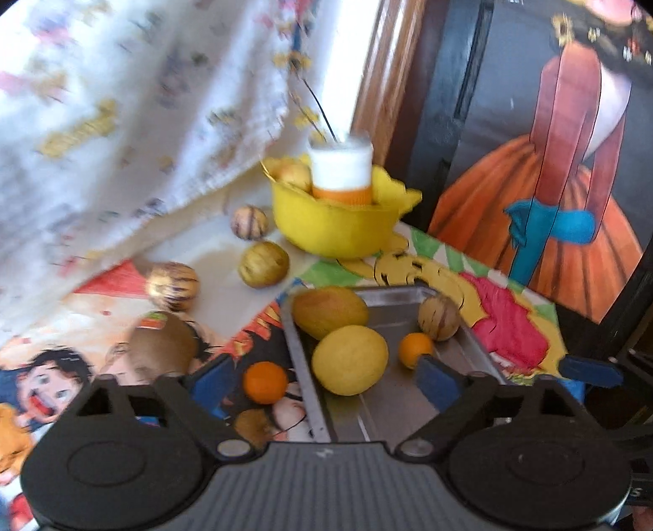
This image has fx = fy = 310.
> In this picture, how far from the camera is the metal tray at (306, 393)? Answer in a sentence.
In camera coordinates, the metal tray at (306, 393) has a depth of 9.0 in.
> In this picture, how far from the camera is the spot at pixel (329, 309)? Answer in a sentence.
In camera coordinates, the spot at pixel (329, 309) has a depth of 10.6 in.
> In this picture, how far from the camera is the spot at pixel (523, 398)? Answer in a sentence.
In camera coordinates, the spot at pixel (523, 398) has a depth of 2.9 in.
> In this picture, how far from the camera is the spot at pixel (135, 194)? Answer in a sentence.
In camera coordinates, the spot at pixel (135, 194) has a depth of 10.0 in.
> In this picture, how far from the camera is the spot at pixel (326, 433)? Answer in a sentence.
In camera coordinates, the spot at pixel (326, 433) has a depth of 7.8 in.
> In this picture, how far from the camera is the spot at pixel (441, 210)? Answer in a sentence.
In camera coordinates, the spot at pixel (441, 210) has a depth of 28.5 in.
